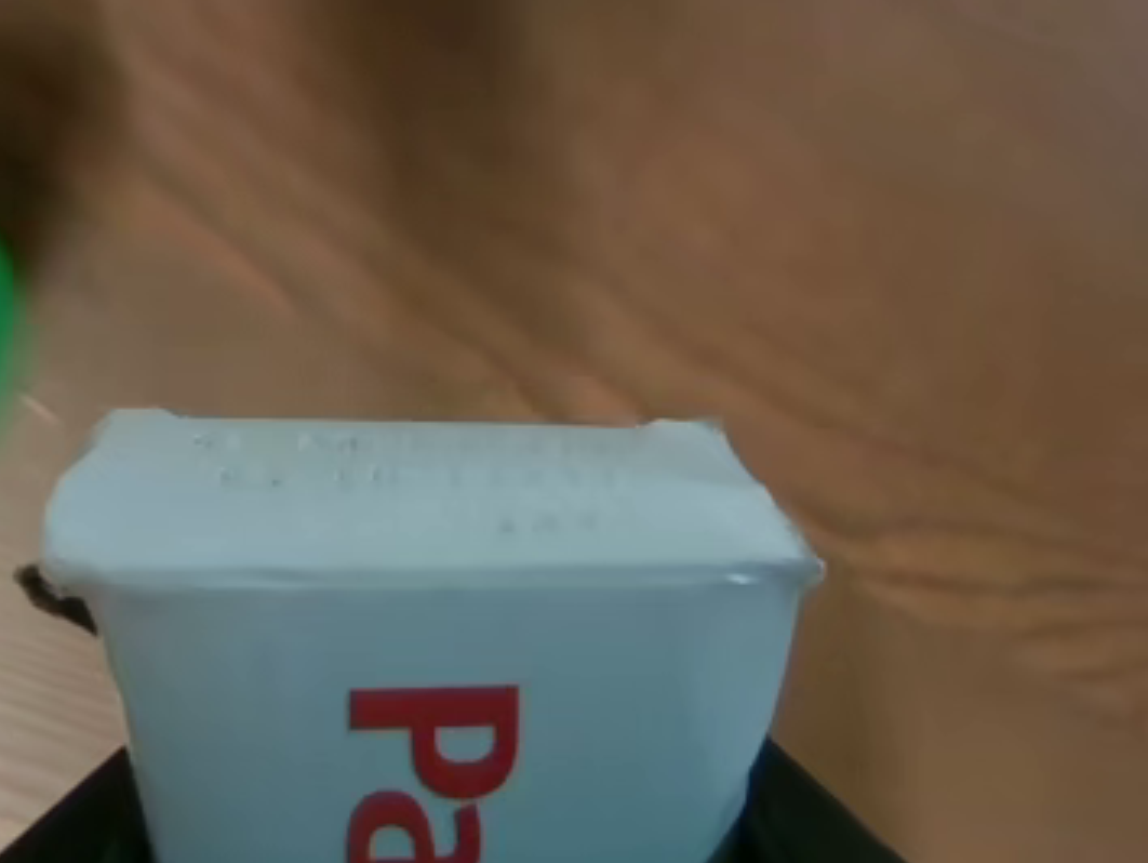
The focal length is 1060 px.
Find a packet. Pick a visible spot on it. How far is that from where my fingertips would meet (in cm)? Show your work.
Where the fingertips would meet: at (427, 763), depth ≈ 9.5 cm
Packet: at (445, 621), depth ≈ 6.4 cm
Ahead = object depth - fingertip depth = 6.4 - 9.5 = -3.1 cm
Right of the fingertips ≈ 0.1 cm
Down from the fingertips ≈ -2.0 cm
Distance = √(ahead² + right² + down²) = √((-3.1)² + 0.1² + (-2.0)²) = 3.7 cm
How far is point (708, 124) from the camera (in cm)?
32.9
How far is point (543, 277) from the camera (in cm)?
31.8
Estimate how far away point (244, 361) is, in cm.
28.9
